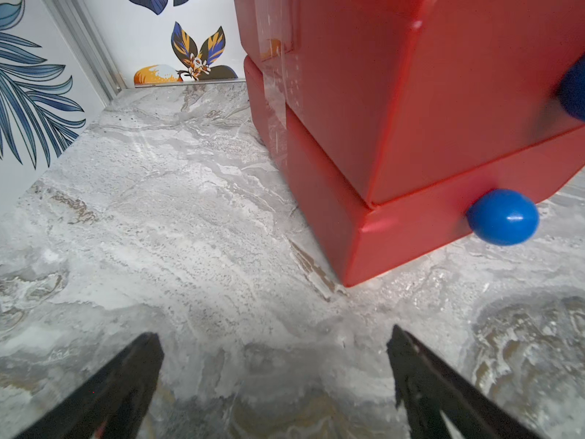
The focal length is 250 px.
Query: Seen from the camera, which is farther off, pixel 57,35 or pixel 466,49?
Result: pixel 57,35
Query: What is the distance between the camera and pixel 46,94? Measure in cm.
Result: 28.6 cm
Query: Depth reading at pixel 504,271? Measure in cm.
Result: 17.5 cm
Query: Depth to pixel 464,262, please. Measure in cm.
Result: 17.8 cm
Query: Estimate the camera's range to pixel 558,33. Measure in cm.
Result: 8.1 cm
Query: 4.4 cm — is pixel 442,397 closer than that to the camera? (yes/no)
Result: no
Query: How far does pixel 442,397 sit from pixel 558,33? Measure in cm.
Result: 10.9 cm
